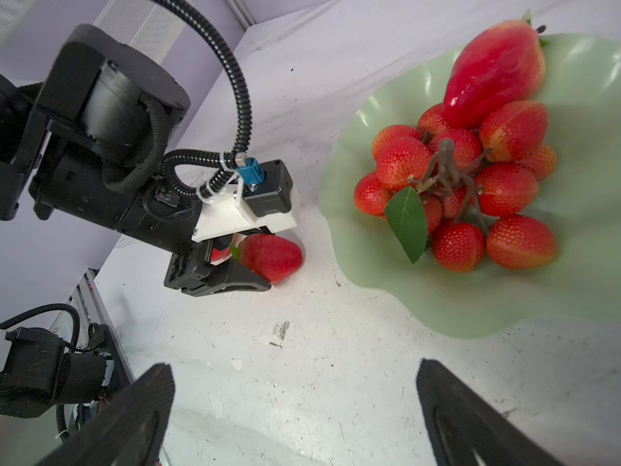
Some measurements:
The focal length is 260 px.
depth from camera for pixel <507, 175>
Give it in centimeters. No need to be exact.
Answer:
18 centimeters
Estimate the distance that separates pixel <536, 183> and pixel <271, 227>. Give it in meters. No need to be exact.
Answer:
0.18 meters
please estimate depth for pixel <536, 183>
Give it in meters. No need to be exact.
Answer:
0.18 meters
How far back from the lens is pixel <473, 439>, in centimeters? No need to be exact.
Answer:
7 centimeters
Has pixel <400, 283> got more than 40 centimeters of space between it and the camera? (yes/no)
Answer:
No
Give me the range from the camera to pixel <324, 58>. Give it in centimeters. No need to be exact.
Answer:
44 centimeters
